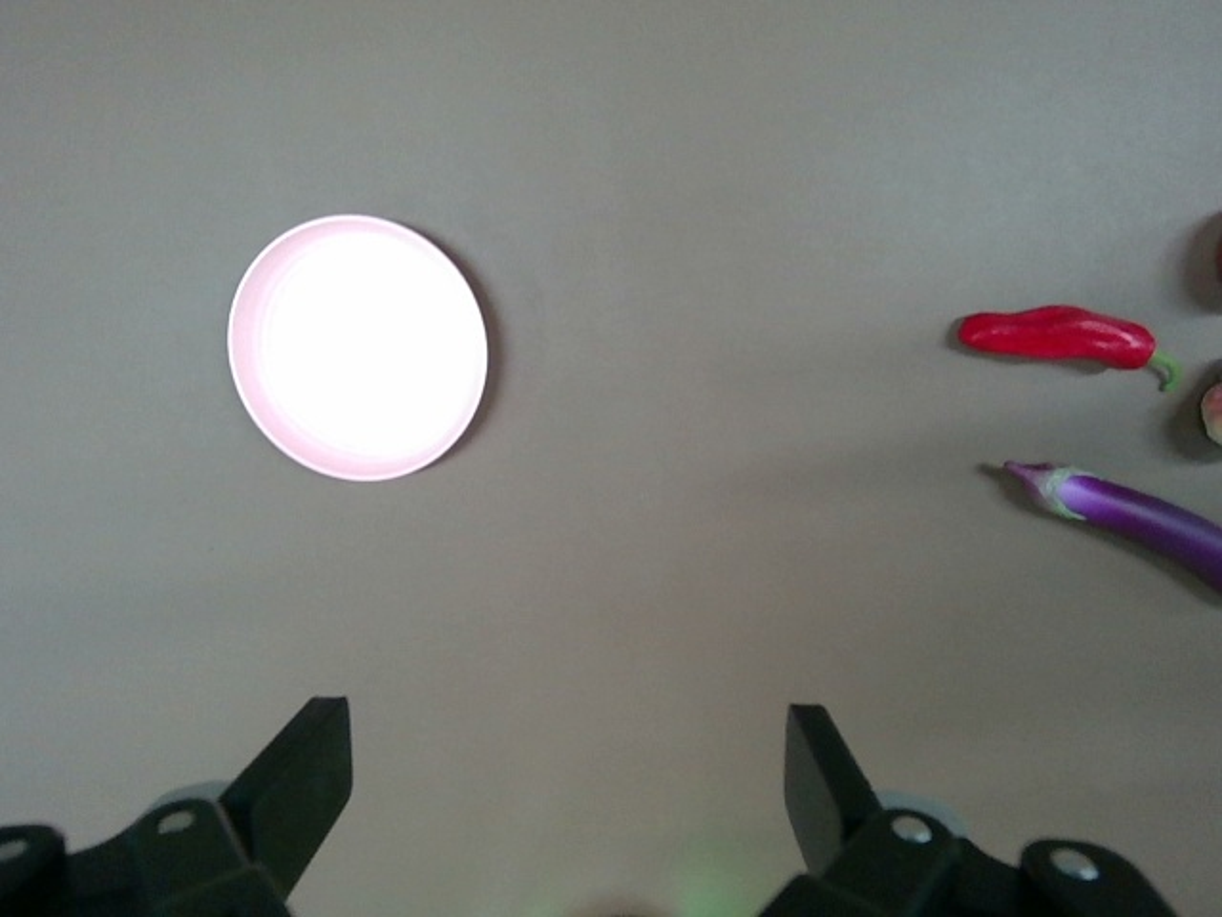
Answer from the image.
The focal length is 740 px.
Operator: What length does the chili have? Tell me briefly.
Robot: Estimated 13.6 cm.
Operator: For a two-finger grasp, how wide is the chili? Tell me briefly.
Robot: Maybe 4.1 cm.
Operator: what is distance between the chili at x=1056, y=337 and the pink plate at x=358, y=346
Tell me briefly.
Robot: roughly 52.1 cm
Operator: What distance is the pink plate from the camera at? Tell me briefly.
Robot: 57.1 cm.
